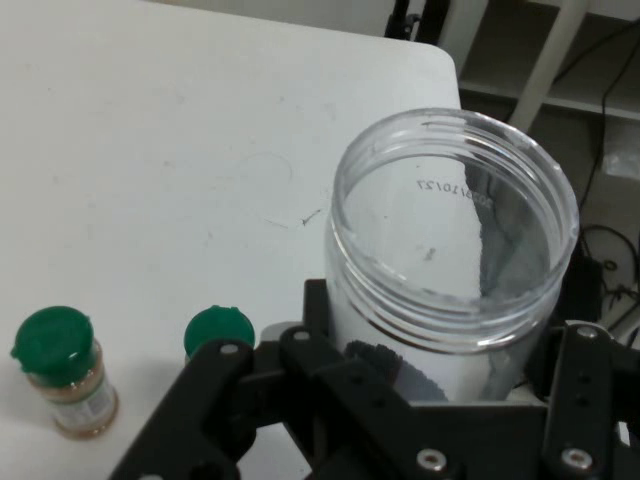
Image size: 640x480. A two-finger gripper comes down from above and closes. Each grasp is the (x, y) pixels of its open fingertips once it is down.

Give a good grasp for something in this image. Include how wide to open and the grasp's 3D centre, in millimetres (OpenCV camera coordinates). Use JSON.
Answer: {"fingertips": [[4, 393], [120, 336]], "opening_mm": 61, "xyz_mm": [-135, 66, 322]}

